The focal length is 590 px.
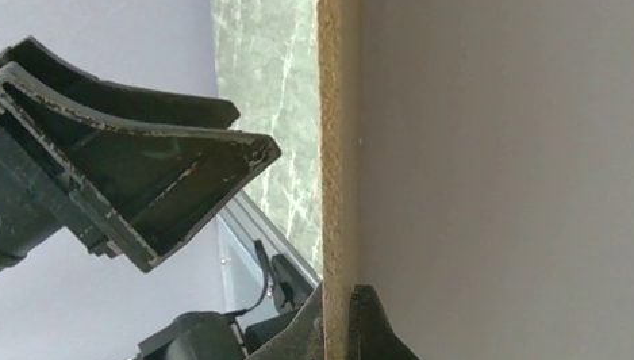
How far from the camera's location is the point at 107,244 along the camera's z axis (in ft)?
0.94

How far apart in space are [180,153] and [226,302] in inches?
23.24

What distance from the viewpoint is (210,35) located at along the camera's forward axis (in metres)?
0.67

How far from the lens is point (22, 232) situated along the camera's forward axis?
28.4 cm

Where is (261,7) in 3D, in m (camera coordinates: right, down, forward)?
(-0.045, -0.144, 0.511)

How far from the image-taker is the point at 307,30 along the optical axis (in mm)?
442

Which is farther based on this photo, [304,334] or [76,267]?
[76,267]

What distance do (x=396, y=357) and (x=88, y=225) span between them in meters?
0.22

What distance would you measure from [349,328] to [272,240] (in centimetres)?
51.6

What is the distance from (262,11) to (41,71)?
0.731ft

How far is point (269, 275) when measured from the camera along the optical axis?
0.59 metres

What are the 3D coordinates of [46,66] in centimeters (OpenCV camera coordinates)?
(-14.3, -5.9, 33.0)

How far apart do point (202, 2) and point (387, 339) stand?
1.983 ft

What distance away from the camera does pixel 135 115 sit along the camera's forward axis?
1.152 ft

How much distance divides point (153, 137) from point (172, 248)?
0.05 metres

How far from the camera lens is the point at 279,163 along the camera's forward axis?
551mm

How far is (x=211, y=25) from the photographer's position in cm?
66.3

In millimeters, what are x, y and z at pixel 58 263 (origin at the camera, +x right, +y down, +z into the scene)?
(-299, 98, 706)

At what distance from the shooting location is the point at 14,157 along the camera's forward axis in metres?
0.26
